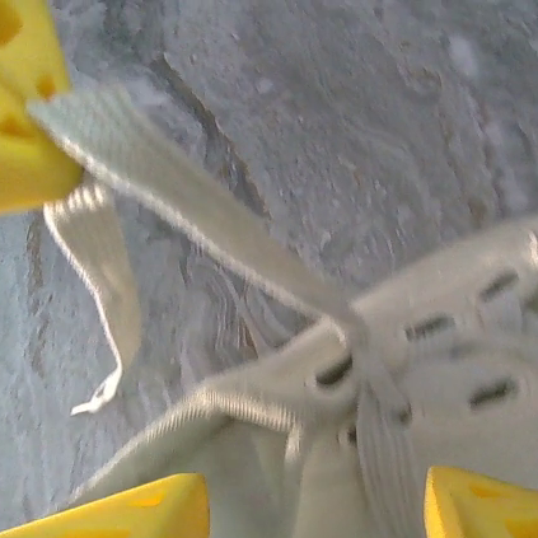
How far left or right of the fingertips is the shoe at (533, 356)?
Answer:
Right: 6cm
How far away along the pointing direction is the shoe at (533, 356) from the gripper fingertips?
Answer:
About 5cm
